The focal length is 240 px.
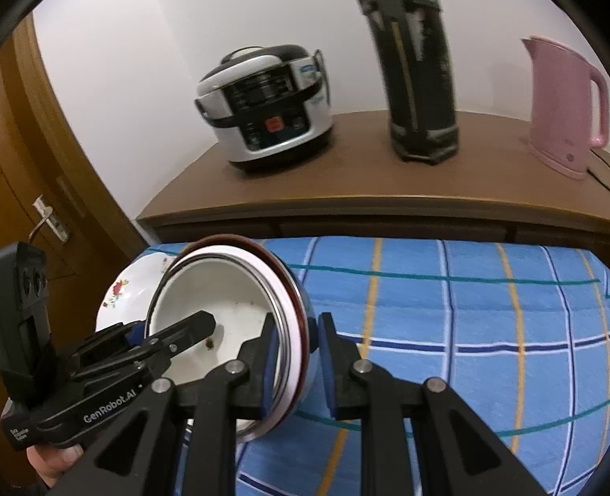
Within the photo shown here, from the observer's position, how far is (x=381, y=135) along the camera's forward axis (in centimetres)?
39.6

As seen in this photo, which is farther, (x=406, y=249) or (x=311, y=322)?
(x=406, y=249)

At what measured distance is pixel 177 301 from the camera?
0.470ft

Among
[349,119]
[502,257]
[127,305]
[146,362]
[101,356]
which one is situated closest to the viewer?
[146,362]

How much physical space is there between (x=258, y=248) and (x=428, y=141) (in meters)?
0.276

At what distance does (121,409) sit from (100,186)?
1.668 feet

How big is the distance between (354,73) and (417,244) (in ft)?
1.526

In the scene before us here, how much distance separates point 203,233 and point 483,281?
44.3 cm

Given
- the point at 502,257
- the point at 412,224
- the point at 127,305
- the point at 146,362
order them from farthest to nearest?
the point at 127,305 > the point at 412,224 > the point at 502,257 > the point at 146,362

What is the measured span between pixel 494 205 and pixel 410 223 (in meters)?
0.114

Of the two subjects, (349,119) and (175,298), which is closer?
(175,298)

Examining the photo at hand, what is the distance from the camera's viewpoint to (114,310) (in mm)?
293

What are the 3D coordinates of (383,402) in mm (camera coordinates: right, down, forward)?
(24, 46, 59)

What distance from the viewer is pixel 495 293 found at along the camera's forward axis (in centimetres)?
18.6

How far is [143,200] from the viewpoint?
485 millimetres

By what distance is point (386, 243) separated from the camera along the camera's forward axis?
10.85 inches

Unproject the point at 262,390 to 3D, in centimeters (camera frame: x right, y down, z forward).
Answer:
(-1.4, 4.6, 6.9)

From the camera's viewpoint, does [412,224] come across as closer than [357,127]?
Yes

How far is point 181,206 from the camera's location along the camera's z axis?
1.354 feet

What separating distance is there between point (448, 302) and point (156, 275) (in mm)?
403

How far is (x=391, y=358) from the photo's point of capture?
7.22 inches

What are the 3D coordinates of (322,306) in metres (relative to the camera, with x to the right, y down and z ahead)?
(0.017, 0.058, 0.238)

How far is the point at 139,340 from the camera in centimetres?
14.1
